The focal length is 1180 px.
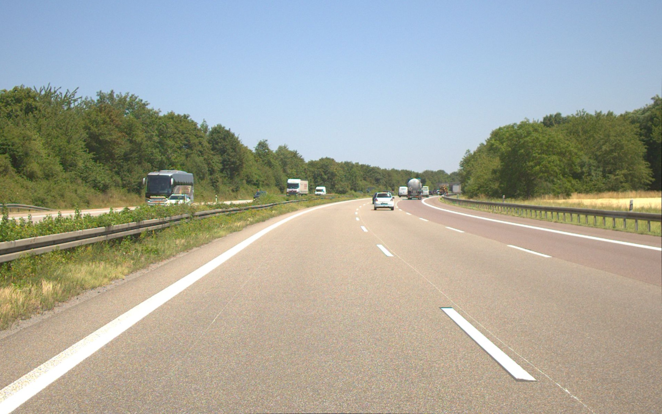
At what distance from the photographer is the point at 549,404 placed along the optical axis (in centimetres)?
853

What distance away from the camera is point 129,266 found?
874 inches

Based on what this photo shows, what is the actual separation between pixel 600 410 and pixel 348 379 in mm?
2170

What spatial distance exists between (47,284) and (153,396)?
348 inches

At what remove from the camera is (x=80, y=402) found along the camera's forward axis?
8550mm

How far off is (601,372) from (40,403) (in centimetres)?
472

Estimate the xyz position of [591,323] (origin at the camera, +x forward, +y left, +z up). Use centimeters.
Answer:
(1382, -308, -141)

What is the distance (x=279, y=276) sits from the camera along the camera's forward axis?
68.0ft

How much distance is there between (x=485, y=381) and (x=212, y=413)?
2.56m

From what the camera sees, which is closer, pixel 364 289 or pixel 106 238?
pixel 364 289

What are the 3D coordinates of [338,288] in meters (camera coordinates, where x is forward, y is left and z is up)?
(18.69, -0.15, -1.34)

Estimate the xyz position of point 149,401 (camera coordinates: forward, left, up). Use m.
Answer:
(8.52, 1.30, -1.42)

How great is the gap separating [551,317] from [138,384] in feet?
21.8

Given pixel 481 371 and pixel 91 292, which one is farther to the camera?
pixel 91 292

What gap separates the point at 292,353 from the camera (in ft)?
36.4

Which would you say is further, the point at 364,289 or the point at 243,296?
the point at 364,289

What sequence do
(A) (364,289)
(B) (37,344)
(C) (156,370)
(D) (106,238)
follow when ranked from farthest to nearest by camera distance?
(D) (106,238) > (A) (364,289) > (B) (37,344) > (C) (156,370)

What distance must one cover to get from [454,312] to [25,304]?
17.8 feet

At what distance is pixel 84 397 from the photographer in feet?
28.5

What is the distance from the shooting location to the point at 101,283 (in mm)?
18595

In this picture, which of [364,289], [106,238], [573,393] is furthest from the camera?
[106,238]

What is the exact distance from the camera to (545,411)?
8.34 metres

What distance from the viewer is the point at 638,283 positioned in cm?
1991
